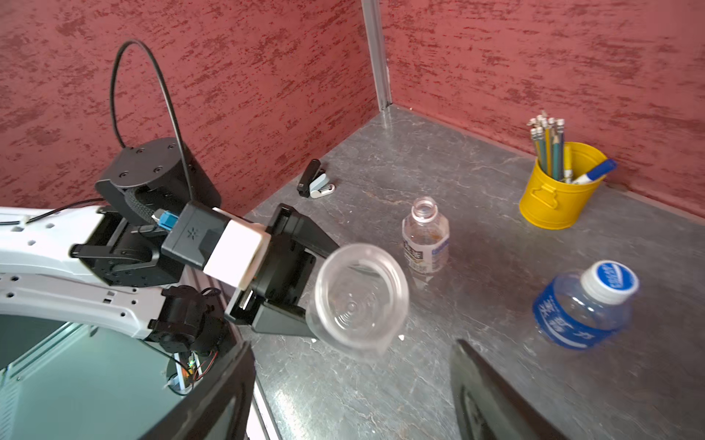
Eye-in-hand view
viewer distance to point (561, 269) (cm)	41.6
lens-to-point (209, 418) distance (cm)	6.9
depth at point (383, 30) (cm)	71.8
